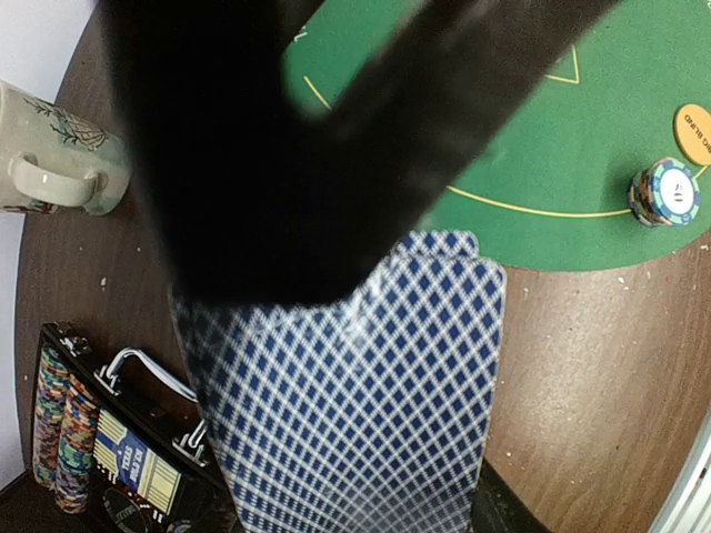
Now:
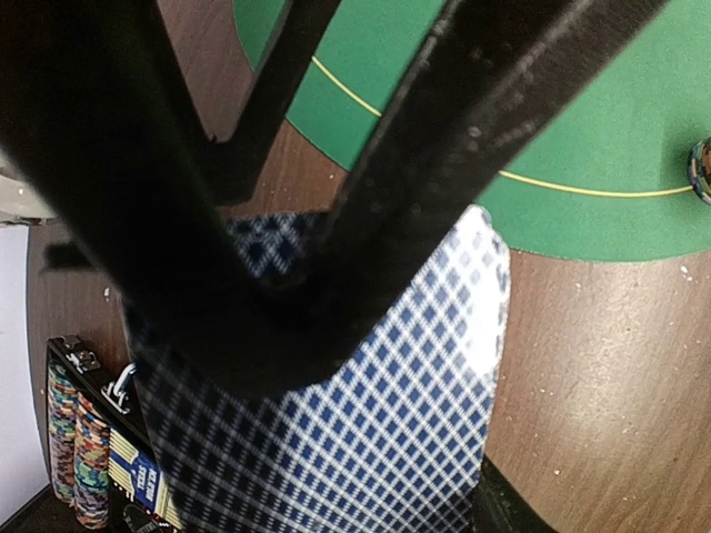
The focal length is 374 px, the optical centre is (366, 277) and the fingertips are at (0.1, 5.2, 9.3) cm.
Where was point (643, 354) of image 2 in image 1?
[584, 351]
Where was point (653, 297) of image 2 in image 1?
[593, 302]
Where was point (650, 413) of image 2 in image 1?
[591, 404]
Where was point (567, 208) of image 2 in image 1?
[517, 225]
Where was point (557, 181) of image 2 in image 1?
[509, 202]
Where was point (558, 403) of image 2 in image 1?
[508, 391]
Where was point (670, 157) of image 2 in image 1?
[611, 184]
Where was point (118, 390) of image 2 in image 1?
[110, 373]
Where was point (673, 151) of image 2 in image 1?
[615, 180]
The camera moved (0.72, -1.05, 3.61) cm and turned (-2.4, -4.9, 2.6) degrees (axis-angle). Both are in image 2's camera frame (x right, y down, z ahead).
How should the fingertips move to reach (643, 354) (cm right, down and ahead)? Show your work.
Same point in image 1: (584, 351)
Lens distortion: too large to triangulate
Depth ≈ 17.1 cm
Right of the camera ≈ 15.9 cm
Down from the camera ≈ 4.4 cm
From the fingertips = (right, down, depth) - fingertips = (15.9, 4.4, 17.1) - (0.1, 5.2, 9.3) = (15.8, -0.8, 7.8) cm
Between the fingers? no
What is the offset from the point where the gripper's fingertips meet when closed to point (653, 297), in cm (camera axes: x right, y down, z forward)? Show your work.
Same point in image 1: (593, 302)
Lens distortion: too large to triangulate
Depth ≈ 16.8 cm
Right of the camera ≈ 16.2 cm
Down from the camera ≈ 1.1 cm
From the fingertips = (right, down, depth) - fingertips = (16.2, 1.1, 16.8) - (0.1, 5.2, 9.3) = (16.1, -4.1, 7.5) cm
Between the fingers? no
